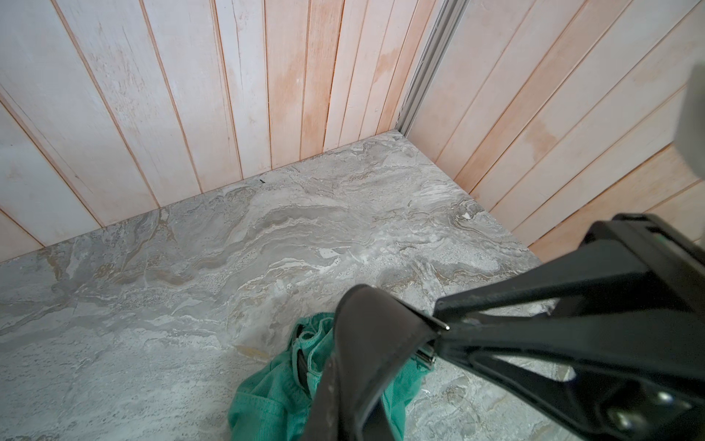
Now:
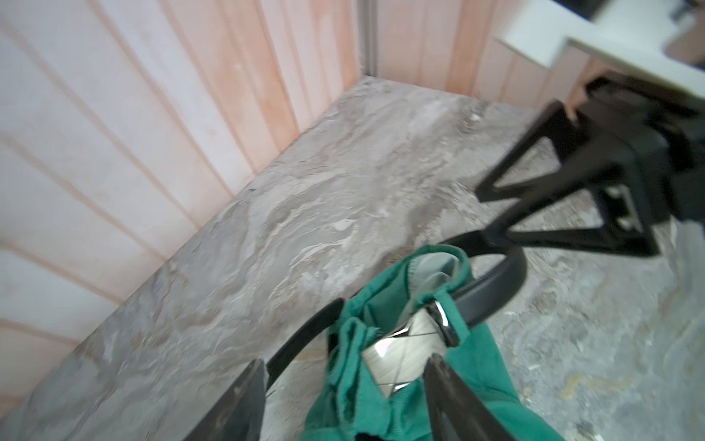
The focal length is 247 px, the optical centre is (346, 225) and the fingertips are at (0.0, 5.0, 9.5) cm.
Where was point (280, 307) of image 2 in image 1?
[246, 301]
